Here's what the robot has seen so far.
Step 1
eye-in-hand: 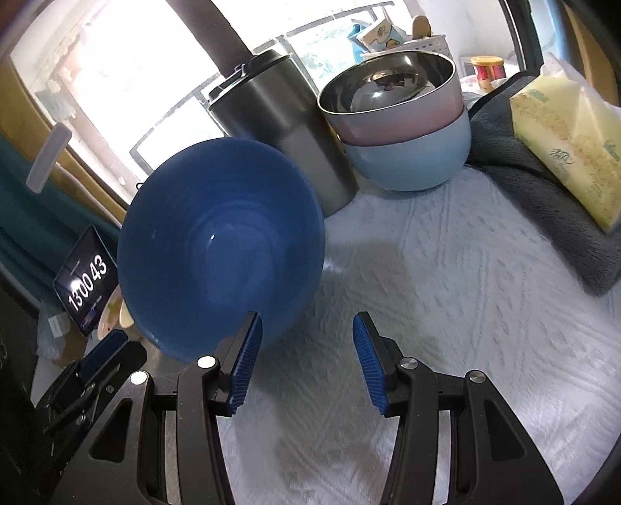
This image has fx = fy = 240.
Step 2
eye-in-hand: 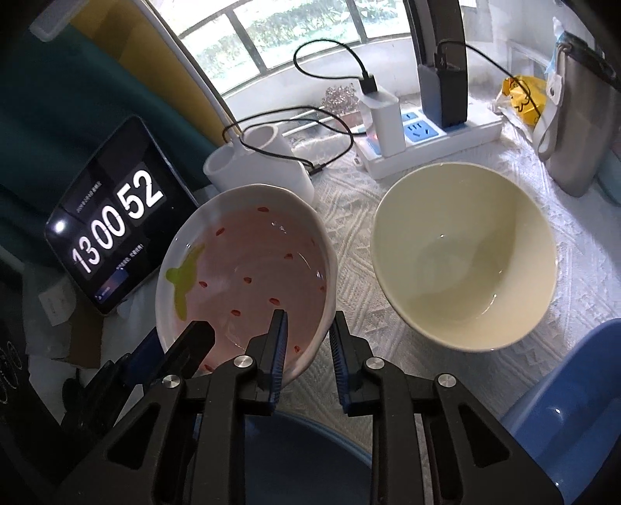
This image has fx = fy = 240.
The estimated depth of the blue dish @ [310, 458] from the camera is 11.8 centimetres.
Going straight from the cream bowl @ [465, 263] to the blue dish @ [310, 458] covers 18.1 centimetres.
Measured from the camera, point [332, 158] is 26.3 centimetres away.
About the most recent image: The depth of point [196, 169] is 27.5 centimetres.
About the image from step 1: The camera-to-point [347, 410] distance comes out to 11.8 centimetres.
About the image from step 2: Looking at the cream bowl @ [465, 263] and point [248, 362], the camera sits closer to point [248, 362].
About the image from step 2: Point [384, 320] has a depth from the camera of 16.5 centimetres.
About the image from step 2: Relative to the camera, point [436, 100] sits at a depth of 17.6 centimetres.
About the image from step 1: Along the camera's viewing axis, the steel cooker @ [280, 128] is 17.0 centimetres out.
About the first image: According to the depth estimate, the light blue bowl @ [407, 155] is 14.5 centimetres from the camera.
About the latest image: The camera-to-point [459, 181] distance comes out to 13.4 centimetres.
